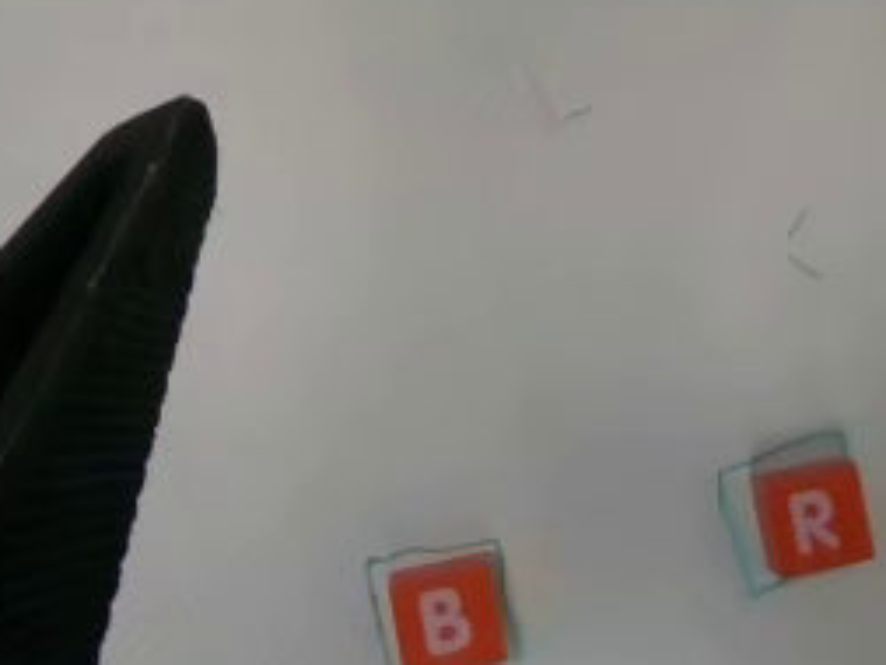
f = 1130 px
The orange block at (817, 533) is roughly 3.2 centimeters across.
The camera is separated from the orange block at (817, 533) by 33.4 centimeters.
